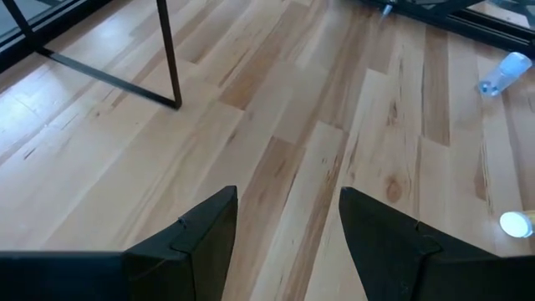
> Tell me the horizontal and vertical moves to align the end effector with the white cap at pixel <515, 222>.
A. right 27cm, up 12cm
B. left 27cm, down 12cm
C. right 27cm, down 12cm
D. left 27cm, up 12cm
C
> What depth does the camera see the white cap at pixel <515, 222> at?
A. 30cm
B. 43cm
A
